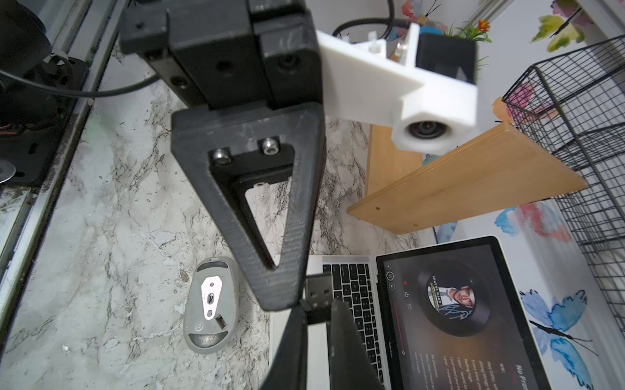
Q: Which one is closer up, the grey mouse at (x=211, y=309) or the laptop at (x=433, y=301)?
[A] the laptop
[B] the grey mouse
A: [B] the grey mouse
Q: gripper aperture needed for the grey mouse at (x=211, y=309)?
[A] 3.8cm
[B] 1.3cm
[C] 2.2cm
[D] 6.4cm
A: [D] 6.4cm
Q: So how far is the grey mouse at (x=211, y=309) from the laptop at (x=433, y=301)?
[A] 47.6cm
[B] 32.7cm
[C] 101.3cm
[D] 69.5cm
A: [B] 32.7cm
